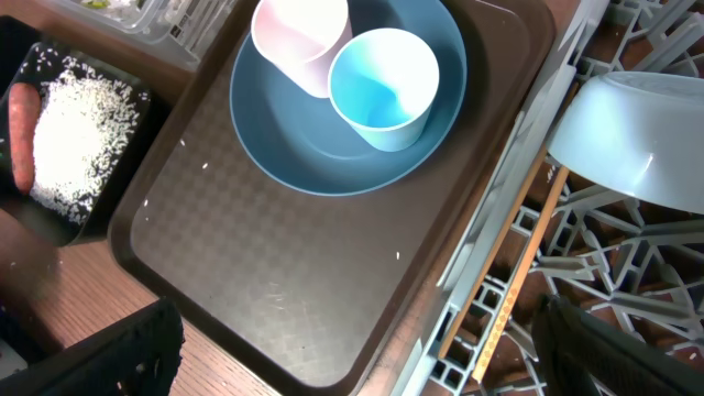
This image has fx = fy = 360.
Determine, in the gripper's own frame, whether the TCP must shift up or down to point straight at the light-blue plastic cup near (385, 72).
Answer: up
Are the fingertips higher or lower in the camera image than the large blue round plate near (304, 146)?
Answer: lower
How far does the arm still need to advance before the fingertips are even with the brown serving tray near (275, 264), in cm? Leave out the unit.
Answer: 20.2
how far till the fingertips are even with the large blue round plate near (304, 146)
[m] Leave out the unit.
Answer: 0.256
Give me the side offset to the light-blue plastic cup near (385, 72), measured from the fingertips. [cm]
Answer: 2.8 to the right
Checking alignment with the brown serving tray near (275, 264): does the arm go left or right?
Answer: left
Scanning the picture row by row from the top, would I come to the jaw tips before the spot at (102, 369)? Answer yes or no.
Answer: yes
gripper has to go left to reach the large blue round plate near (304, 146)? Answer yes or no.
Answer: yes
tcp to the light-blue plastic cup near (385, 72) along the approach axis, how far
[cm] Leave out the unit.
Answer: 22.6
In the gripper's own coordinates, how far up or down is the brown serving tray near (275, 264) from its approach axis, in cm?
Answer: 12.3 down
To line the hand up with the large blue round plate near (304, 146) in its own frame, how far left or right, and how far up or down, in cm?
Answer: 4.4 to the left and 2.7 down
